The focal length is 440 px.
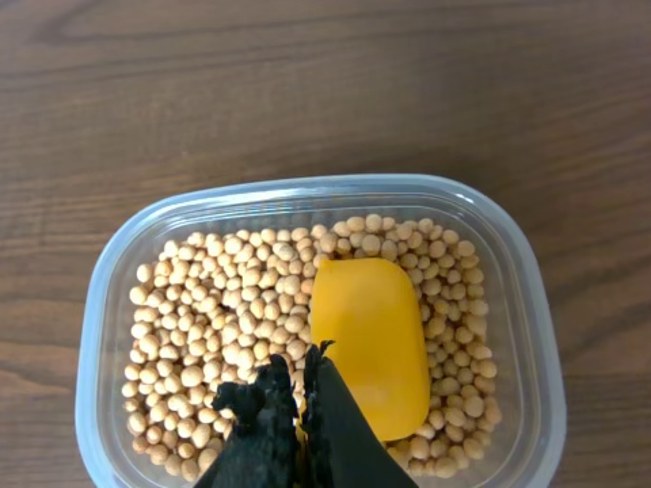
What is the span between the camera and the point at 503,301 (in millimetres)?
158

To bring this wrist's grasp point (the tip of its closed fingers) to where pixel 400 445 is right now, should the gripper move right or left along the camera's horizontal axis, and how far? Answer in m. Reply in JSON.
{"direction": "right", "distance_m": 0.035}

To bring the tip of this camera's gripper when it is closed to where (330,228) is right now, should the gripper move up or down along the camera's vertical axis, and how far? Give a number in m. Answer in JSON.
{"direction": "up", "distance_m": 0.041}

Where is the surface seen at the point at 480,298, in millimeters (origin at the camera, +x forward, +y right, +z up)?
(167, 56, -20)

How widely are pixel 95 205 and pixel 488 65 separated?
9.57 inches

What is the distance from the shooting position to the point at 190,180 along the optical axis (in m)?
0.250

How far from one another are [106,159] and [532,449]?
257 mm

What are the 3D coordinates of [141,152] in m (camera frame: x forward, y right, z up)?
(0.258, -0.112, 0.056)

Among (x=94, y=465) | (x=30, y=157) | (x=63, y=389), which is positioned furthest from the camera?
(x=30, y=157)

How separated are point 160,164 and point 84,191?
0.049m

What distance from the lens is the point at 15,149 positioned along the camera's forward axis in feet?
0.872

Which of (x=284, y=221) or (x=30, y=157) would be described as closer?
(x=284, y=221)

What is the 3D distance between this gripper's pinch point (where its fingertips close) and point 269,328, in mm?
76

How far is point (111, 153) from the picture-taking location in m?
0.259

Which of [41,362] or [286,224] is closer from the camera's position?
[286,224]

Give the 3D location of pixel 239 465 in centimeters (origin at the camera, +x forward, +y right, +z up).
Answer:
(6.1, -1.2, -3.1)

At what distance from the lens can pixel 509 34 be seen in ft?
0.880

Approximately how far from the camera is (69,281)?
0.775 ft

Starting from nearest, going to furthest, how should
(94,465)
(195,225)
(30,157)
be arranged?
(94,465) < (195,225) < (30,157)

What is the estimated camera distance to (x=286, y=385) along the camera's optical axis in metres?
0.086

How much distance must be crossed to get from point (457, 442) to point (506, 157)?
0.499ft

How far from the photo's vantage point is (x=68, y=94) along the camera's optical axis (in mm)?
275

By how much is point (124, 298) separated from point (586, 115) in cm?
25.5

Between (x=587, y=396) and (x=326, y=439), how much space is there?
0.194 meters

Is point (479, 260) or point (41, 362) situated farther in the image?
point (41, 362)

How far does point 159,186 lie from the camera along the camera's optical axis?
0.251 metres

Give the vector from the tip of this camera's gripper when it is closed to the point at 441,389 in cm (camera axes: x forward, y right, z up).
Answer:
(6.5, 5.0, -1.7)
